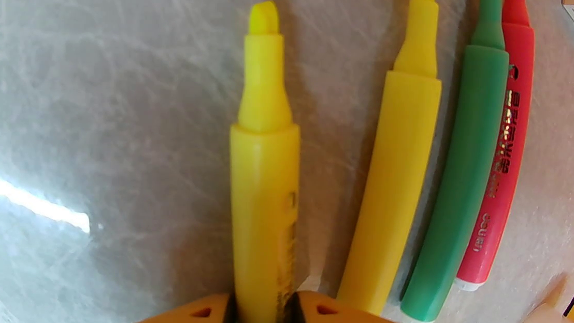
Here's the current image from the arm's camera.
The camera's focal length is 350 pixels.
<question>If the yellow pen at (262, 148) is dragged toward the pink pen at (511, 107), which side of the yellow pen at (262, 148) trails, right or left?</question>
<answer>left</answer>
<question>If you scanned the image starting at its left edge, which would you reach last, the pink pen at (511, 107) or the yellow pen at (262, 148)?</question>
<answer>the pink pen</answer>
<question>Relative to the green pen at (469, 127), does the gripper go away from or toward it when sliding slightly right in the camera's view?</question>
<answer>toward</answer>
